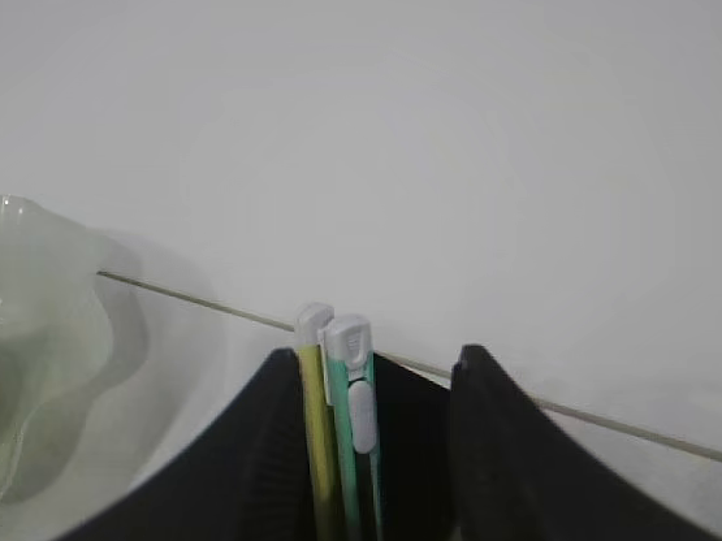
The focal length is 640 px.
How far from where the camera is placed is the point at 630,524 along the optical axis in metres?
0.07

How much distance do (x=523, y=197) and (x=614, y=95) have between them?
14.8 centimetres

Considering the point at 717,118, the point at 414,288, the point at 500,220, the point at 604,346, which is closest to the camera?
the point at 604,346

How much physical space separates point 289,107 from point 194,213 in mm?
135

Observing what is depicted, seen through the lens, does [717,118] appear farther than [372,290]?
Yes

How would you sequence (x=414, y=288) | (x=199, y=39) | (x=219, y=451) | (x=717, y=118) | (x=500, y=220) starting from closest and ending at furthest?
1. (x=219, y=451)
2. (x=414, y=288)
3. (x=500, y=220)
4. (x=717, y=118)
5. (x=199, y=39)

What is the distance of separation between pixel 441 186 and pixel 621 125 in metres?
0.15

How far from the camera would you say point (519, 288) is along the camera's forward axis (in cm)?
37.3

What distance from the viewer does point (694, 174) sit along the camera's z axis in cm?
43.0

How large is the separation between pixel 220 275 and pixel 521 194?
204mm

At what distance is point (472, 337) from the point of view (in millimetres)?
353

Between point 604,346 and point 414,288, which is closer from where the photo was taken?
point 604,346

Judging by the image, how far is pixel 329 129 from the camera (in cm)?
48.9

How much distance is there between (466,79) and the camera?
52.7 cm

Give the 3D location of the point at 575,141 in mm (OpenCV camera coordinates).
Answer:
(158, -95, 462)

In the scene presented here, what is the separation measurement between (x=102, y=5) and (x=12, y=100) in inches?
6.97

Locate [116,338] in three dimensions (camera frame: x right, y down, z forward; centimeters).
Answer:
(-13.7, 3.8, 36.8)

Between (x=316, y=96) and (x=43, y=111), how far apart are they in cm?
22.4

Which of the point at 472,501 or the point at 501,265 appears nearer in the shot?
the point at 472,501

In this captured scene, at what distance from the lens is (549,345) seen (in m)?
0.35

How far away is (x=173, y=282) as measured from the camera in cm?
39.3

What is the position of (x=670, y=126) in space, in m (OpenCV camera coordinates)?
(0.231, -0.107, 0.468)

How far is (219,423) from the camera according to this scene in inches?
3.64
